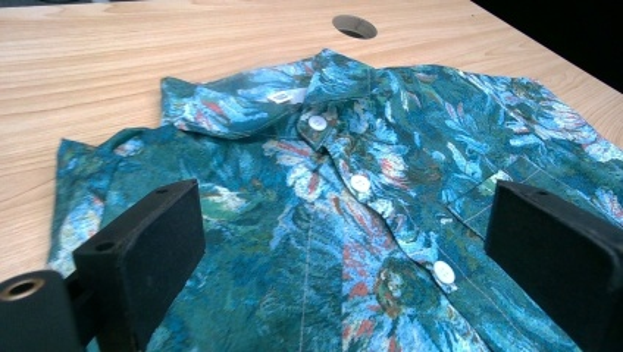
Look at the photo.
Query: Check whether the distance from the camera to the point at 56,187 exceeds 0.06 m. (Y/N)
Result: Y
